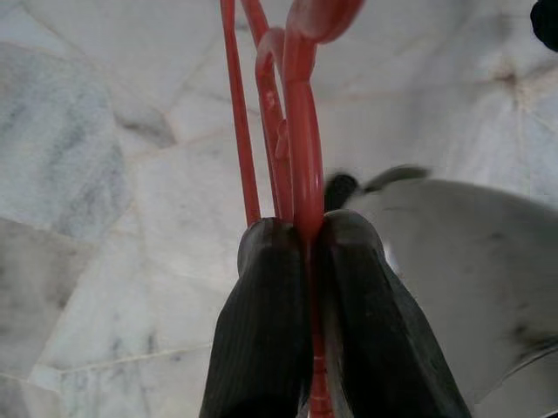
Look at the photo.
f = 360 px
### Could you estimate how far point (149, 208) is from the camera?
67.1 centimetres

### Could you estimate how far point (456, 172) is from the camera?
65.5 centimetres

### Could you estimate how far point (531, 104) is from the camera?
61.0 centimetres

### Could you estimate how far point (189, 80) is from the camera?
63.6 centimetres

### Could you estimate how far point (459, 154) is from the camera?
64.8 centimetres

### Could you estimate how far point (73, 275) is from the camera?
69.7 centimetres

